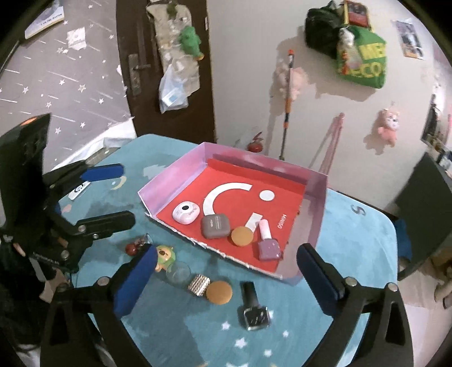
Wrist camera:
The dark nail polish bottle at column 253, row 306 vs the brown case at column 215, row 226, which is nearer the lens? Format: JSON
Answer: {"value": "dark nail polish bottle"}
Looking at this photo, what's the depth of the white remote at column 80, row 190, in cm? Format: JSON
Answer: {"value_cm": 42}
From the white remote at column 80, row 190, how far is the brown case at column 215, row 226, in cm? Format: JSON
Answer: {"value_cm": 48}
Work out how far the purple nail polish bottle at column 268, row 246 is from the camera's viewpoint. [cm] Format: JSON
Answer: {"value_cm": 27}
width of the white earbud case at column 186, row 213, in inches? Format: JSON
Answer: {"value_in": 2}
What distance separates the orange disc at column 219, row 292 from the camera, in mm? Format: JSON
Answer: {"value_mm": 226}
